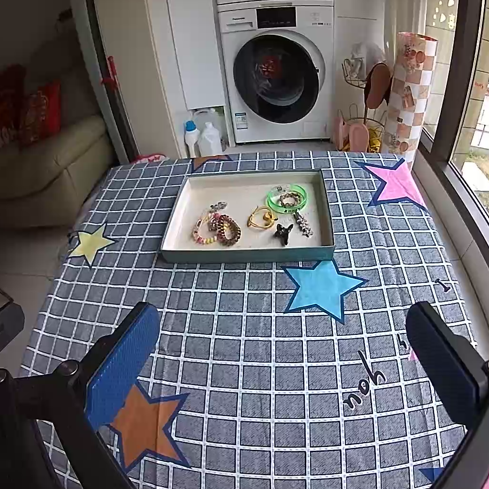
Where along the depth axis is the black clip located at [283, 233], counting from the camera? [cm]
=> 50.1 cm
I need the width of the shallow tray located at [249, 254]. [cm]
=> 30.6 cm
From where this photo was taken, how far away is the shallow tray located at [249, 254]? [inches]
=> 18.4 in
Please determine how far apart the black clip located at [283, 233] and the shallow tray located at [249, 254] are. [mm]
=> 72 mm
